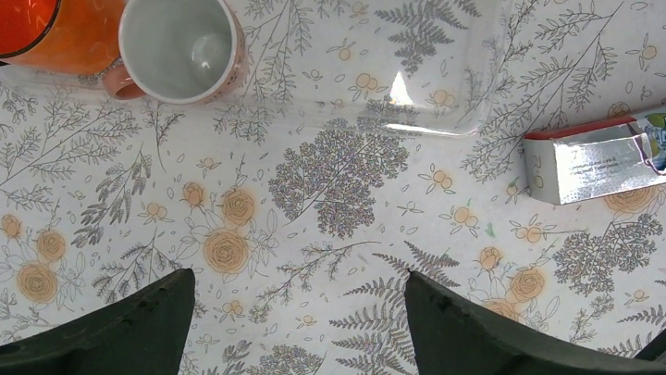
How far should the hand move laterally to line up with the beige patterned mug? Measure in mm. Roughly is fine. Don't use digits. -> Left: eighty-nine millimetres
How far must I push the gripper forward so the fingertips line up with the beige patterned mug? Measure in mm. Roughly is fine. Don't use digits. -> Two hundred fifteen millimetres
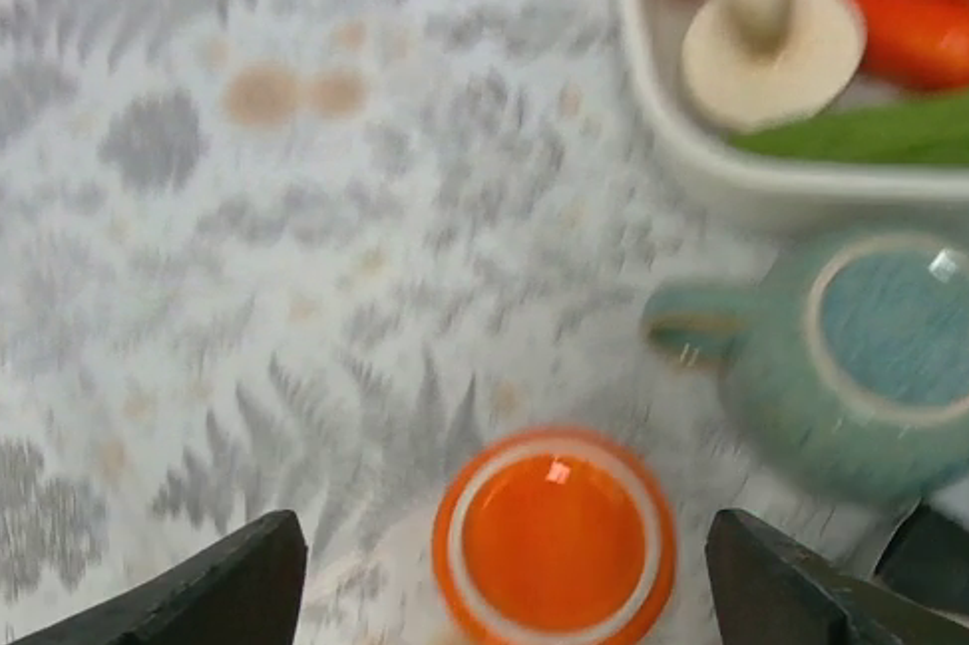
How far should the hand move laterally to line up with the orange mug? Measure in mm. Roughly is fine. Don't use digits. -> Right: fifteen millimetres
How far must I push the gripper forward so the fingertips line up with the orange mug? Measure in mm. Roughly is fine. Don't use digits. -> Seventy-one millimetres
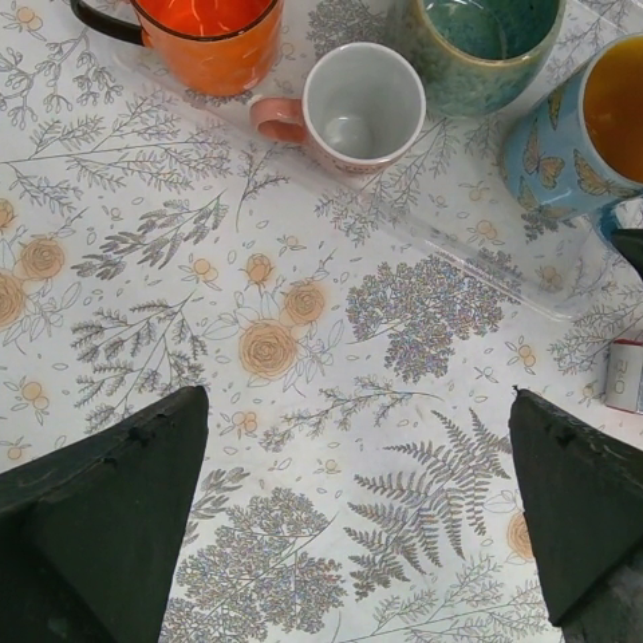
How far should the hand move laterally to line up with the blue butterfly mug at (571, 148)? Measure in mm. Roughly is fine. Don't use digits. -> Right: one hundred eighteen millimetres
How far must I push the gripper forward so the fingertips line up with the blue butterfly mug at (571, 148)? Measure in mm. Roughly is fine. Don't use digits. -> Two hundred two millimetres
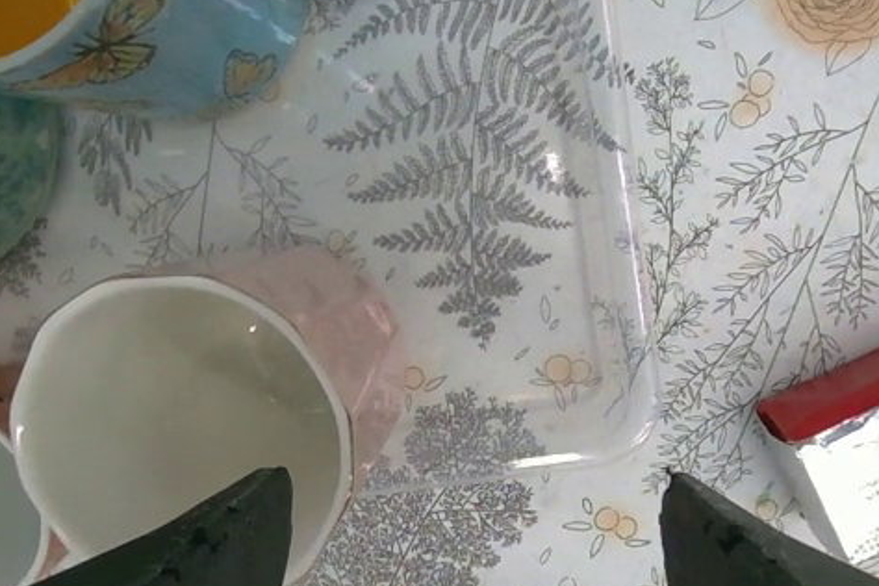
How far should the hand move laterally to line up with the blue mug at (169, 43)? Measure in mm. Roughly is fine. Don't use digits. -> Left: seventy-four millimetres
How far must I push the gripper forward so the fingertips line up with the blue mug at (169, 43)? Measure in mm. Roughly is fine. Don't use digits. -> One hundred five millimetres
